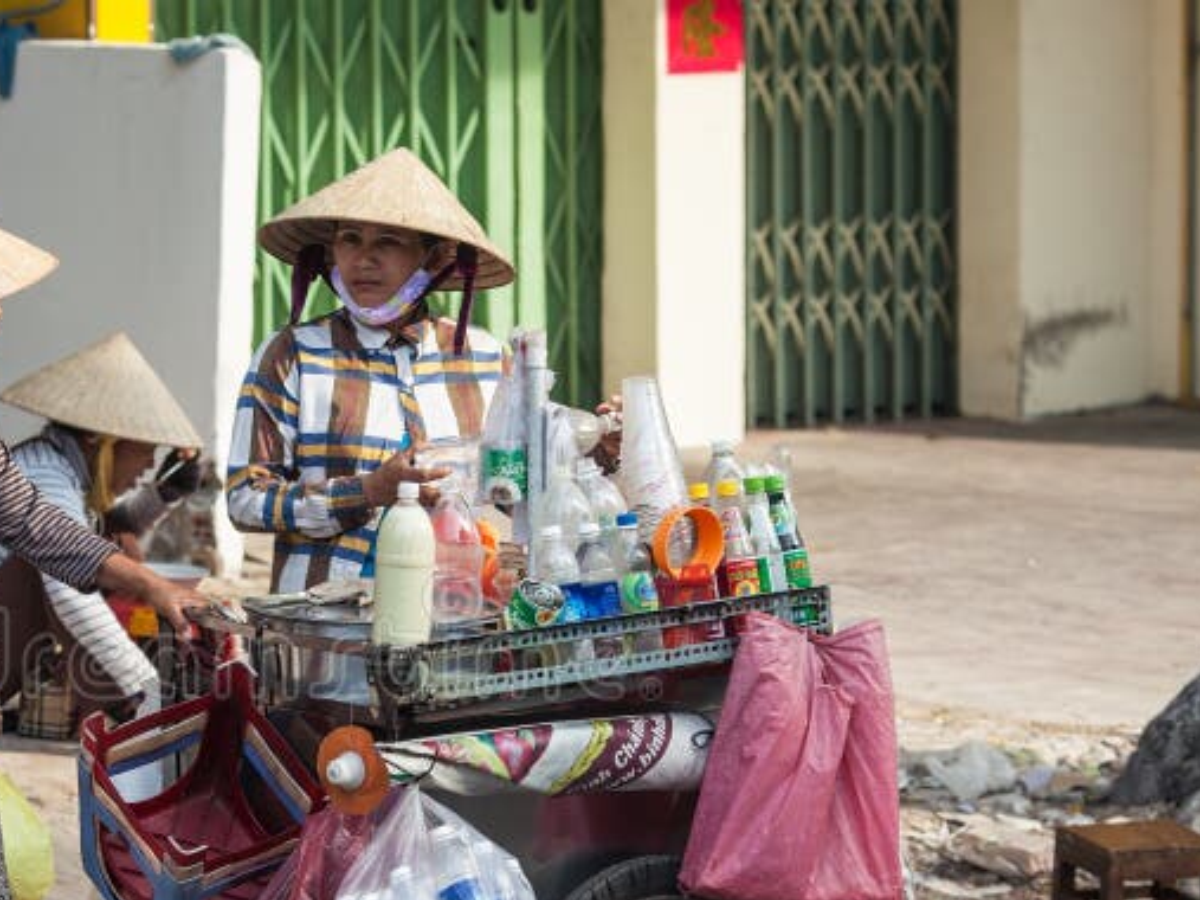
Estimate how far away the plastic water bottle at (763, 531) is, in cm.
904.3
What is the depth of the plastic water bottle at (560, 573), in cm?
866.7
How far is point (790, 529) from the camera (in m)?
9.14
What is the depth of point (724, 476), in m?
9.06
